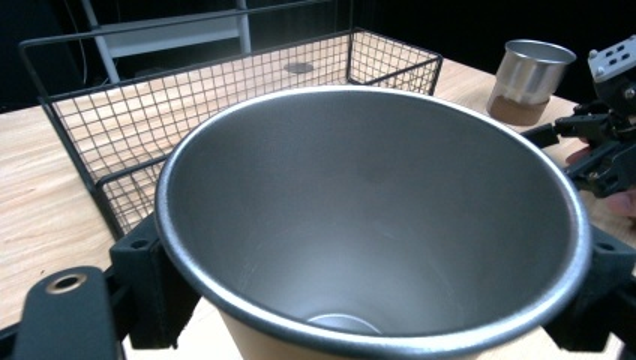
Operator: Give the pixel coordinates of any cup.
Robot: x=360, y=218
